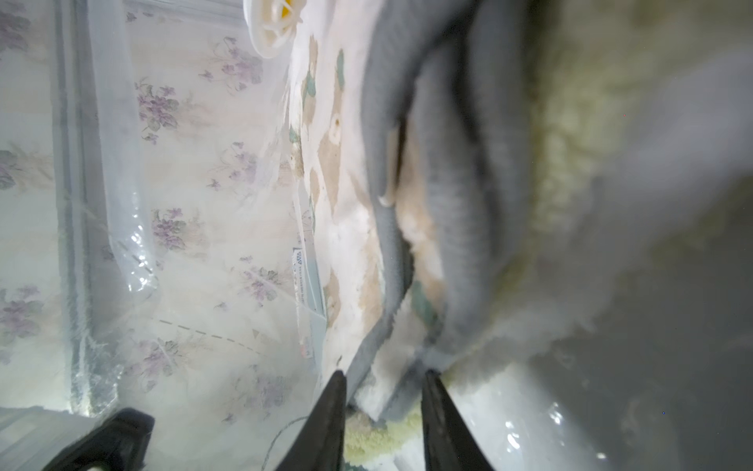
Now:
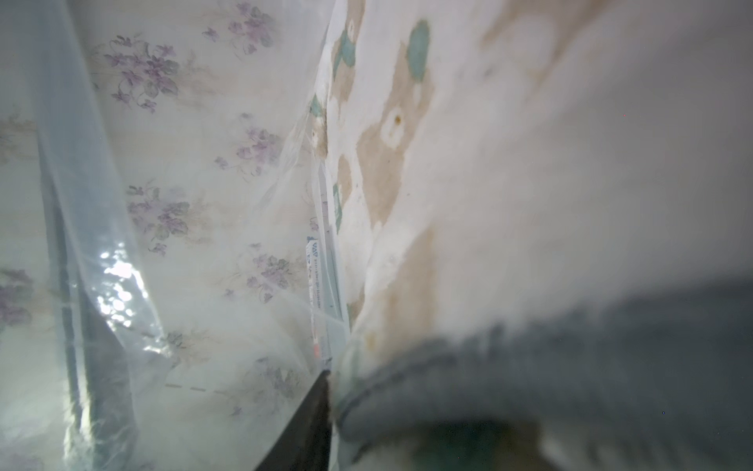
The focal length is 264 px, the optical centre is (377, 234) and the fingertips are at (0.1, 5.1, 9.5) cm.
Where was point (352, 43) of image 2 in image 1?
[313, 79]
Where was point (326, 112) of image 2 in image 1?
[300, 138]
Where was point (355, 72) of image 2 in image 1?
[315, 99]
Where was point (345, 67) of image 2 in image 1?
[309, 98]
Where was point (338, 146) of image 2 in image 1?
[308, 162]
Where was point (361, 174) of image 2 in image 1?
[323, 176]
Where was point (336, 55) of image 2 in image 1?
[304, 90]
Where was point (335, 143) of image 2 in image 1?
[307, 160]
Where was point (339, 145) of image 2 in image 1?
[309, 160]
